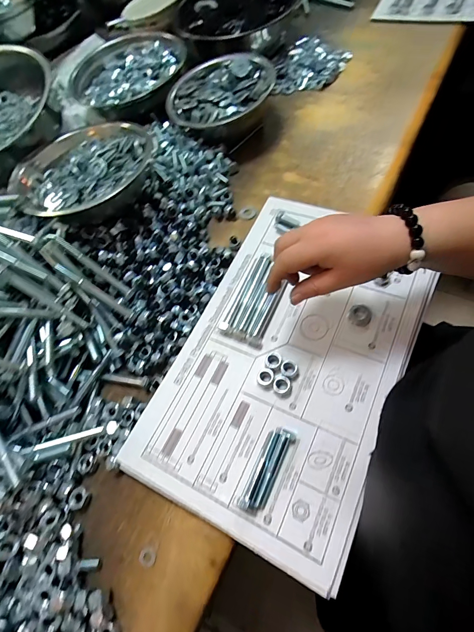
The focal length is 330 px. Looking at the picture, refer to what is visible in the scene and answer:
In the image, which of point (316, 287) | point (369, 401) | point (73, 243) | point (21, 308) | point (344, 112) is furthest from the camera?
point (344, 112)

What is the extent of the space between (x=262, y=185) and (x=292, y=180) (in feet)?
0.15

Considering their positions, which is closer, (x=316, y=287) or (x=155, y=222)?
(x=316, y=287)

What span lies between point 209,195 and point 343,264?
303mm

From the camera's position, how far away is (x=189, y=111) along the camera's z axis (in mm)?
525

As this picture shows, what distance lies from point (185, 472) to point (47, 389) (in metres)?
0.19

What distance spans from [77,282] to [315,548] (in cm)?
35.9

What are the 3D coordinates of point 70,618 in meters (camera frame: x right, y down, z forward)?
(-0.147, 0.267, 0.289)

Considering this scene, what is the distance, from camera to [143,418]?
0.35 meters

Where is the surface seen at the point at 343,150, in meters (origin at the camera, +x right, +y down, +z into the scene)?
(0.165, -0.258, 0.509)

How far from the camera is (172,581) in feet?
0.99

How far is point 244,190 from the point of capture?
0.50m

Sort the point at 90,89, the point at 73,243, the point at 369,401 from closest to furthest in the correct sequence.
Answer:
the point at 369,401, the point at 73,243, the point at 90,89

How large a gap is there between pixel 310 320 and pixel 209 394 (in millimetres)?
139

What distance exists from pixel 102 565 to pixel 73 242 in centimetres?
34.7

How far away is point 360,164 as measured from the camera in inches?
19.40

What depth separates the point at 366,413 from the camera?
31.6 centimetres

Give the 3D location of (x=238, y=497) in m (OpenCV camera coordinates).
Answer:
(0.001, 0.168, 0.301)

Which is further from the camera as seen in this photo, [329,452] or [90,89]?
[90,89]

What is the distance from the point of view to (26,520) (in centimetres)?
31.9

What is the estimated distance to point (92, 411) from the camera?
0.37 meters

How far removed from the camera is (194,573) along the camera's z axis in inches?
11.87
